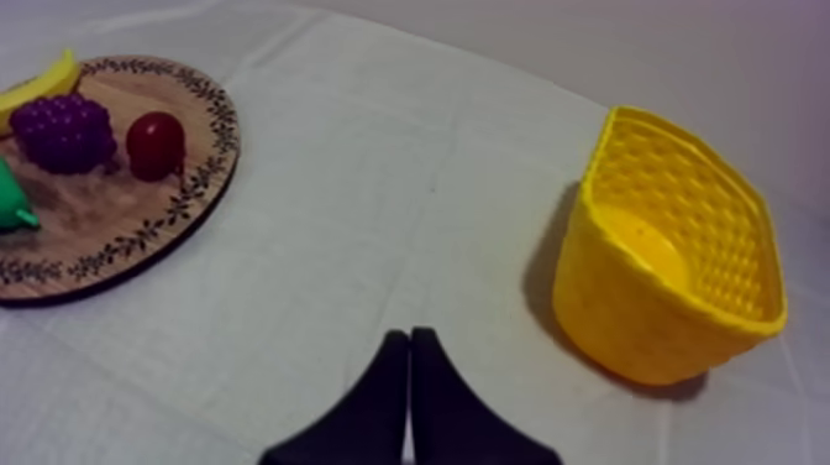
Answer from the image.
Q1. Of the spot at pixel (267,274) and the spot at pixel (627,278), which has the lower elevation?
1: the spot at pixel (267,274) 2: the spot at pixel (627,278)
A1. 1: the spot at pixel (267,274)

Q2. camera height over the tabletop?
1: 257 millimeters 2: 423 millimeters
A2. 1: 257 millimeters

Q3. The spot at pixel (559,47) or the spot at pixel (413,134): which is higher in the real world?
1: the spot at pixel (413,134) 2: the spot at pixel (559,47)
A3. 2: the spot at pixel (559,47)

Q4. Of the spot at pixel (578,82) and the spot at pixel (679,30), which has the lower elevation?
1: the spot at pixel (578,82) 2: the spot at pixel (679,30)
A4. 1: the spot at pixel (578,82)

